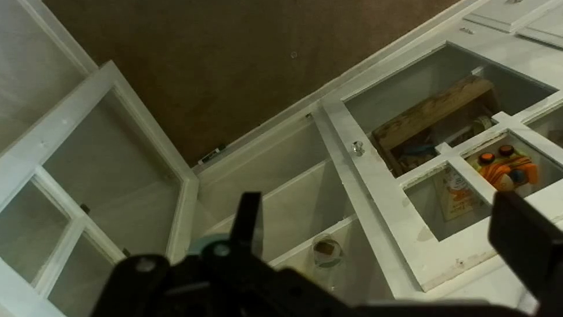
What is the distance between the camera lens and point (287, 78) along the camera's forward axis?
1469 mm

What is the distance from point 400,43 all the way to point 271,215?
2.378 ft

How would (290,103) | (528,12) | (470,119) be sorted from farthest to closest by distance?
1. (290,103)
2. (528,12)
3. (470,119)

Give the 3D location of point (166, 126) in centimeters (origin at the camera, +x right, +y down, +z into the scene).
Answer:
(-40.0, -11.2, 150.5)

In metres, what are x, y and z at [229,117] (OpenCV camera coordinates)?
(-0.181, -0.146, 1.512)

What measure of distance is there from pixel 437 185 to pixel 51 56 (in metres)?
1.090

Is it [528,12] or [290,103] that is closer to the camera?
[528,12]

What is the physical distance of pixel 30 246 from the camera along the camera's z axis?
2.411 ft

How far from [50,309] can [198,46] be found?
3.127 feet

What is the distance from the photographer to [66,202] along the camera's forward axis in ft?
2.651

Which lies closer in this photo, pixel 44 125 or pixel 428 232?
pixel 428 232

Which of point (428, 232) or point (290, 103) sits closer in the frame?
point (428, 232)

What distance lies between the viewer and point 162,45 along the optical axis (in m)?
1.382

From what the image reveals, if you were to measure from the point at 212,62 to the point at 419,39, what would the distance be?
27.06 inches

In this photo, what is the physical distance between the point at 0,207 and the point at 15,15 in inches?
30.05

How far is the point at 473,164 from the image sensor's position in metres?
0.834

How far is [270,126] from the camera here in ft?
4.960

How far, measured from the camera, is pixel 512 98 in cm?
96.0

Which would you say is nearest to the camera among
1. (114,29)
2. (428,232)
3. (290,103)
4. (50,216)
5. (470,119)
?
(428,232)

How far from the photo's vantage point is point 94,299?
767 millimetres

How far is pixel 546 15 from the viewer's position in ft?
3.371

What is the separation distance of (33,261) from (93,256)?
109 mm

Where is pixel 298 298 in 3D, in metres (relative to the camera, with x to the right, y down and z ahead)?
(0.004, 0.029, 0.089)
